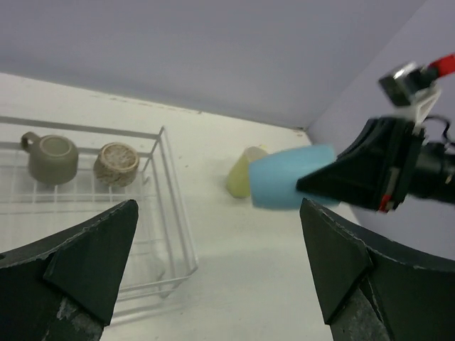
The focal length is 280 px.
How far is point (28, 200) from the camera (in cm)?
42.9
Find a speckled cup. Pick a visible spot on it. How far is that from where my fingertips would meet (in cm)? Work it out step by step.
Where the fingertips would meet: pixel (216, 218), depth ≈ 14.8 cm
Speckled cup: pixel (116, 165), depth ≈ 44.7 cm
Forward = object depth - fingertip depth = 44.7 - 14.8 = 29.9 cm
Right of the fingertips ≈ -17.9 cm
Down from the fingertips ≈ -3.7 cm
Distance = √(forward² + right² + down²) = √(29.9² + (-17.9)² + (-3.7)²) = 35.0 cm
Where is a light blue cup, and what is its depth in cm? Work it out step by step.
Position in the image: (275, 173)
Edges: (290, 149), (296, 208)
Size in the image = √((296 - 290)² + (208 - 149)²) = 59 px
Physical size ≈ 7.2 cm
Depth = focal length · physical size / size in the image = 280 · 7.2 / 59 = 34.2 cm
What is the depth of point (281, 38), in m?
0.724
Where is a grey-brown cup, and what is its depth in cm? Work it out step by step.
Position in the image: (54, 155)
Edges: (45, 183), (51, 135)
Size in the image = √((51 - 45)² + (183 - 135)²) = 48 px
Physical size ≈ 7.2 cm
Depth = focal length · physical size / size in the image = 280 · 7.2 / 48 = 42.0 cm
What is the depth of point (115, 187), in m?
0.516
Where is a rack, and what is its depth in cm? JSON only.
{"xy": [37, 209], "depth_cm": 42.7}
